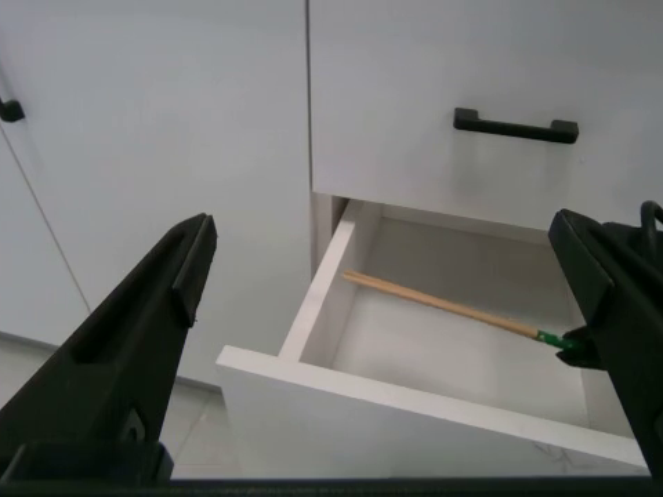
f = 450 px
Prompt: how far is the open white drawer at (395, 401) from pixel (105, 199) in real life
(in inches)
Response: ~17.6 in

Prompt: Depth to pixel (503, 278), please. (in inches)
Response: ~24.6 in

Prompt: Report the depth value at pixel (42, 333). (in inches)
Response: ~31.7 in

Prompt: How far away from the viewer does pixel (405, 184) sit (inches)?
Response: ~17.7 in

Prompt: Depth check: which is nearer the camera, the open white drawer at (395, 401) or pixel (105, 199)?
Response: the open white drawer at (395, 401)

